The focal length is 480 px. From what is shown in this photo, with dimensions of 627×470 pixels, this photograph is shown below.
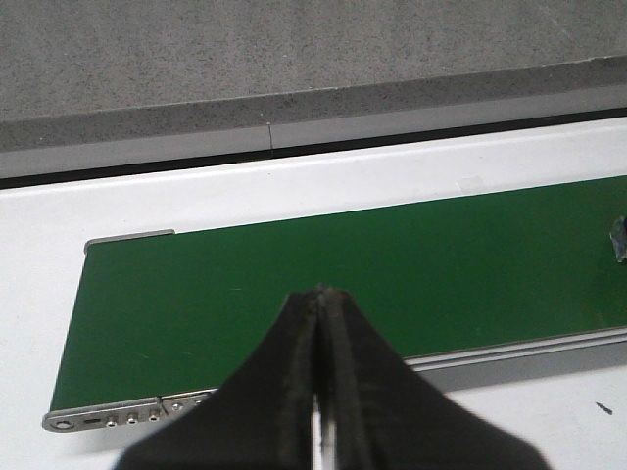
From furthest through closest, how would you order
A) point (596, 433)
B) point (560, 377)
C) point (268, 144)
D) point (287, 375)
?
1. point (268, 144)
2. point (560, 377)
3. point (596, 433)
4. point (287, 375)

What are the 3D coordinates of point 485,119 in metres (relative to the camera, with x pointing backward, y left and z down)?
(-0.612, -0.217, -0.118)

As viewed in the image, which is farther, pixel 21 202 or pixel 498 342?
pixel 21 202

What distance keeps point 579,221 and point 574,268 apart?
2.15 inches

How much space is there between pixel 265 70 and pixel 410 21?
0.216 metres

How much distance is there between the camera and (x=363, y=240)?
42.0cm

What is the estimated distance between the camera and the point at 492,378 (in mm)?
403

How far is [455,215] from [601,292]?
127 millimetres

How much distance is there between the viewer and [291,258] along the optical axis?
41.0 centimetres

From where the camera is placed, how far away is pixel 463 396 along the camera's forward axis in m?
0.395

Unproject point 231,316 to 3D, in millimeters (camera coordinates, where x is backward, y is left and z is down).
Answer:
(-375, 64, 81)

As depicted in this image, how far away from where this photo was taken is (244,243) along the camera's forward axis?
423 millimetres

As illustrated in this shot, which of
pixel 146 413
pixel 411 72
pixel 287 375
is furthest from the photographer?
pixel 411 72

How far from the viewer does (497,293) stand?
0.379 meters

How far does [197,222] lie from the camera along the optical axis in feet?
1.750

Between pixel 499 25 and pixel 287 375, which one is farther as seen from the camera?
pixel 499 25

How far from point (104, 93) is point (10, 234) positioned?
0.186 m

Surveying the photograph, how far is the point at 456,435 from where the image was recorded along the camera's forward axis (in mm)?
60

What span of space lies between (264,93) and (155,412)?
339 millimetres

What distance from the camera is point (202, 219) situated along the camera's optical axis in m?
0.537

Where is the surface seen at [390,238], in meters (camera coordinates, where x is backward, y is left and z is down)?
(-0.421, -0.067, 0.022)

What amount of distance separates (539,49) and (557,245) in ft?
0.933

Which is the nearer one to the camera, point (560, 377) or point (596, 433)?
point (596, 433)
